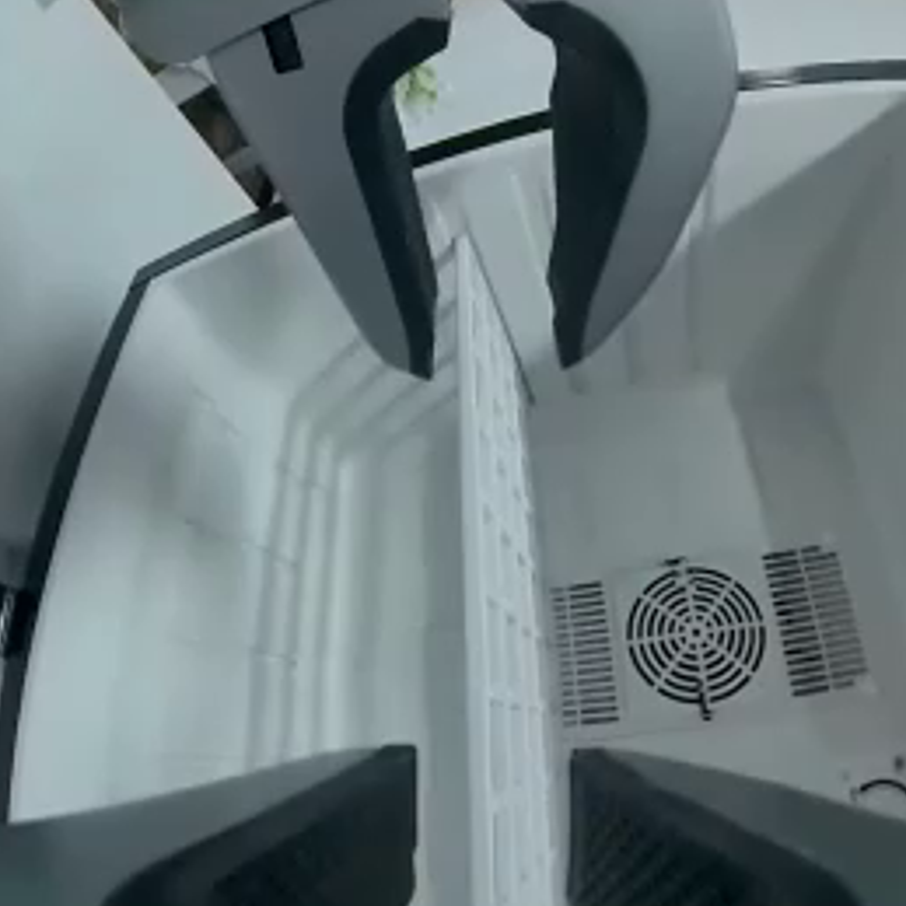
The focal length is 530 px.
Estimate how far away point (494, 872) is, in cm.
15.4
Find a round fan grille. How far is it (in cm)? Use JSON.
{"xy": [694, 624], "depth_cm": 31.1}
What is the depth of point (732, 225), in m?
0.25
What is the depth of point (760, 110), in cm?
19.2
